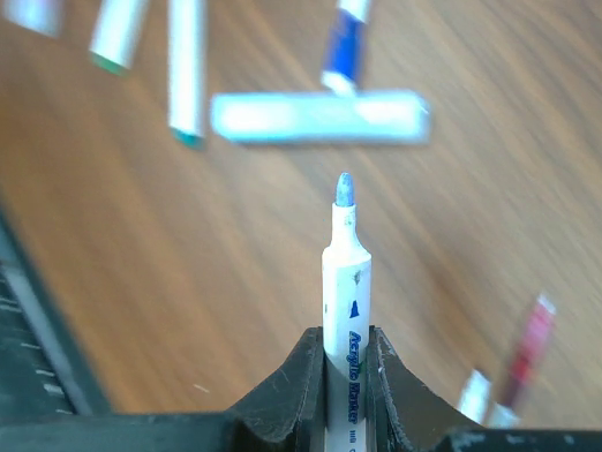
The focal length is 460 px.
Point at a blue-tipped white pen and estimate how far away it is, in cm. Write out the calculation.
Pixel: (343, 68)
Edge pixels: (330, 42), (362, 49)
Span in the image = √((362 − 330)² + (49 − 42)²) = 33 px
True span ≈ 1.9 cm
Depth = focal length × true span ÷ span in the image = 460 × 1.9 ÷ 33 = 26.5 cm
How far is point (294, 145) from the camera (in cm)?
26.5
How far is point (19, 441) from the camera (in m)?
0.033
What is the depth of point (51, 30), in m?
0.301
